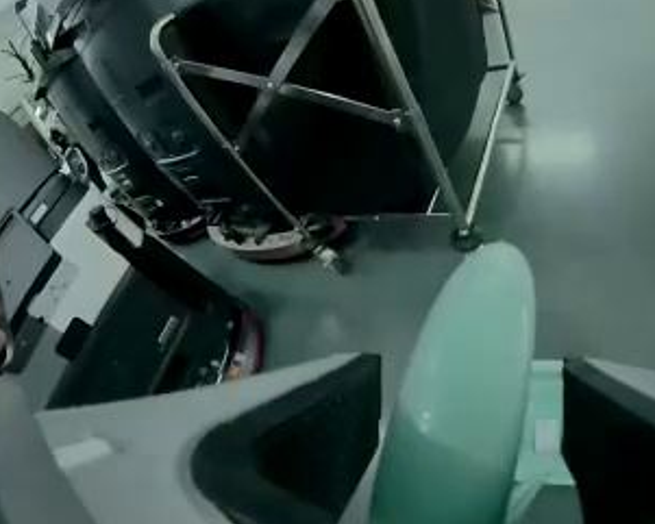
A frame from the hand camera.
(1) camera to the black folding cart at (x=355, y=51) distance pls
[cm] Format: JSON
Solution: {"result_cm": 43.1}
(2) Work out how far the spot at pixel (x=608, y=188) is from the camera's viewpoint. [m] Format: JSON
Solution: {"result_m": 0.665}
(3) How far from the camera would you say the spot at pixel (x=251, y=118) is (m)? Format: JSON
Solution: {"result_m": 0.662}
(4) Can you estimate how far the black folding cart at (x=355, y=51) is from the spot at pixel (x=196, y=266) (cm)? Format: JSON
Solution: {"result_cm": 129.0}
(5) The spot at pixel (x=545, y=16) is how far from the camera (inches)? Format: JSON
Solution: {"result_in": 54.6}
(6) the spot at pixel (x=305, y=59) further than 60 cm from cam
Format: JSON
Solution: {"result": false}
